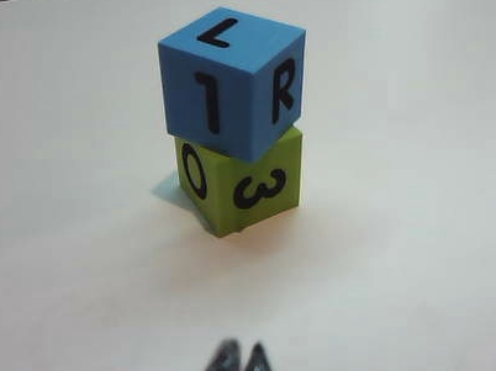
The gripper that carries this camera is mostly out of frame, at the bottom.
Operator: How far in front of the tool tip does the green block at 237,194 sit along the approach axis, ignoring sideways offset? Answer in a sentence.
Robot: Looking down the gripper's axis, the fingertips are behind the green block at 237,194 by 169 millimetres.
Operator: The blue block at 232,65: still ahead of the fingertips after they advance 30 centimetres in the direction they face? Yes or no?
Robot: No
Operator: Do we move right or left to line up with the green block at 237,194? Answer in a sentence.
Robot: To reach the green block at 237,194, the hand has to go left.
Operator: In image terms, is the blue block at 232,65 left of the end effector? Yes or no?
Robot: Yes
